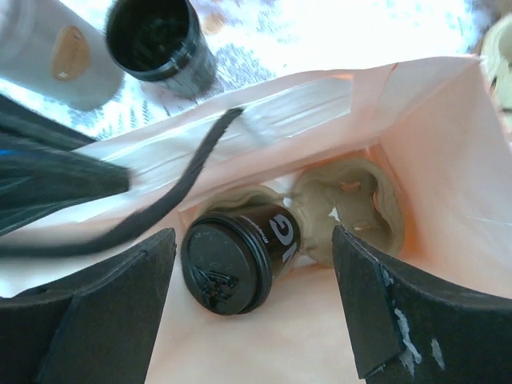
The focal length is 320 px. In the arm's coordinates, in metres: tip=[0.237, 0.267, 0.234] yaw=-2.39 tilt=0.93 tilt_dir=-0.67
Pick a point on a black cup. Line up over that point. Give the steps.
Black cup: pixel (235, 251)
Spot straight below the gripper: (286, 223)
Gap right in the picture ≈ -0.032 m
Gap up in the picture ≈ -0.019 m
Picture right, in the arm's axes = (cos(yaw), sin(yaw)) = (cos(-2.39), sin(-2.39)) = (-0.731, -0.683)
Picture up, in the arm's axes = (-sin(yaw), cos(yaw)) = (0.683, -0.731)
Move = gap right × picture right + gap up × picture up = -0.032 × (-0.731, -0.683) + (-0.019) × (0.683, -0.731) = (0.010, 0.036) m
Goal = tip + move = (0.237, 0.267) + (0.010, 0.036) = (0.247, 0.303) m
Length of the move = √(0.010² + 0.036²) = 0.037 m
Lined up to begin with (within 0.02 m)? 0.037 ≥ 0.02, so no
